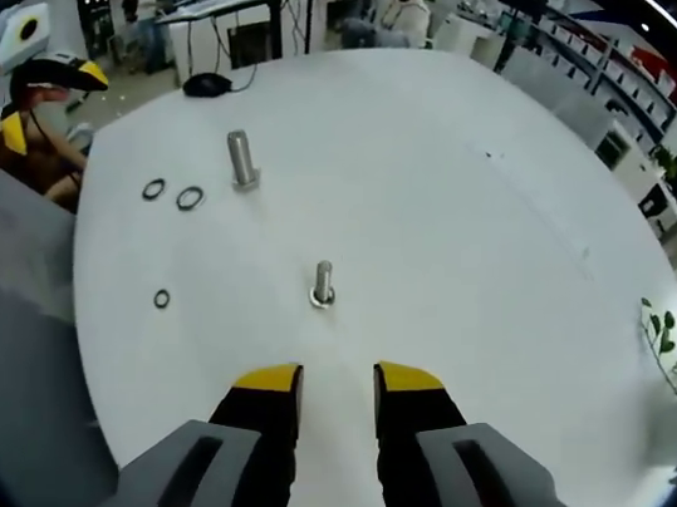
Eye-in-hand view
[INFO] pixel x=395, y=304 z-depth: 8.7 inches
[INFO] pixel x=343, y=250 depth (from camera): 9.6 inches
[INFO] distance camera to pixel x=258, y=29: 66.0 inches
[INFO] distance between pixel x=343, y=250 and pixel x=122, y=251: 9.5 inches
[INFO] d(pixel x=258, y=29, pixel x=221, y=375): 104.7 inches
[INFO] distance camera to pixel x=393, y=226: 10.3 inches
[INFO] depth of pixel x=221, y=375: 7.0 inches
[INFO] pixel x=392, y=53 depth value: 23.0 inches
